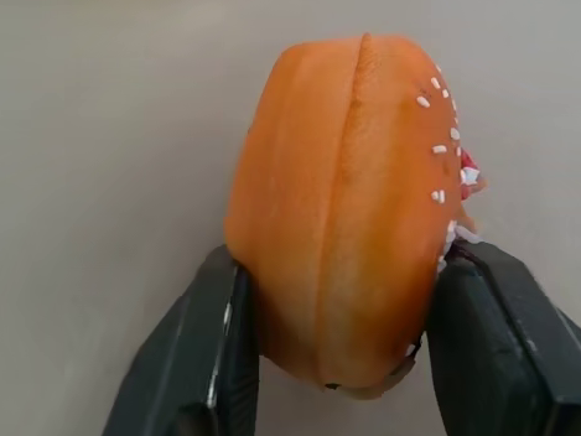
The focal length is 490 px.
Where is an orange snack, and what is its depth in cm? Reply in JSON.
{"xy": [345, 209], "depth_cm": 6.9}
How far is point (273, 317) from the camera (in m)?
0.075
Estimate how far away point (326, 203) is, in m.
0.070
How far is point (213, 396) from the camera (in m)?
0.059
